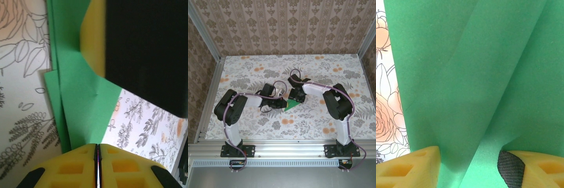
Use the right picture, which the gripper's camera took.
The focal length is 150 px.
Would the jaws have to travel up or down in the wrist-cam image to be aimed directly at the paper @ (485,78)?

up

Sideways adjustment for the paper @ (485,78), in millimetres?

right: 4

